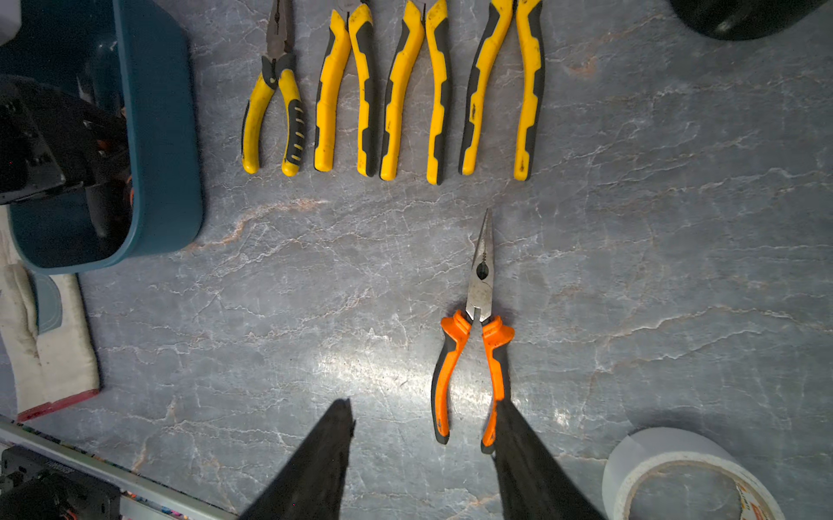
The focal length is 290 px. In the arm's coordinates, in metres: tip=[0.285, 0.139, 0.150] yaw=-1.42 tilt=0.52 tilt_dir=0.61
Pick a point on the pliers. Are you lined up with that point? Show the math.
Pliers: at (499, 334)
Spot straight below the gripper: (460, 328)
Offset right in the image ≈ 0.027 m
Offset up in the image ≈ -0.002 m
Image right, in the arm's axes = (cos(yaw), sin(yaw)) = (cos(-1.42), sin(-1.42)) = (0.150, -0.989)
Image up, in the arm's axes = (-sin(yaw), cos(yaw)) = (0.989, 0.150)
Move = offset right * image right + offset up * image up = 0.027 * (0.150, -0.989) + (-0.002) * (0.989, 0.150) = (0.002, -0.027) m
New position = tip + move = (0.285, 0.139) + (0.002, -0.027) = (0.287, 0.112) m
Length of the move = sqrt(0.002^2 + (-0.027)^2) = 0.027 m
Lined up (within 0.02 m)? 0.027 >= 0.02, so no
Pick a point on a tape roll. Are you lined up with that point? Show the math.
Tape roll: at (657, 448)
Spot straight below the gripper: (460, 328)
Offset right in the image ≈ 0.124 m
Offset up in the image ≈ -0.063 m
Image right, in the arm's axes = (cos(yaw), sin(yaw)) = (cos(-1.42), sin(-1.42)) = (0.150, -0.989)
Image up, in the arm's axes = (-sin(yaw), cos(yaw)) = (0.989, 0.150)
Move = offset right * image right + offset up * image up = 0.124 * (0.150, -0.989) + (-0.063) * (0.989, 0.150) = (-0.044, -0.132) m
New position = tip + move = (0.285, 0.139) + (-0.044, -0.132) = (0.241, 0.007) m
Length of the move = sqrt((-0.044)^2 + (-0.132)^2) = 0.139 m
Lined up (within 0.02 m)? 0.139 >= 0.02, so no
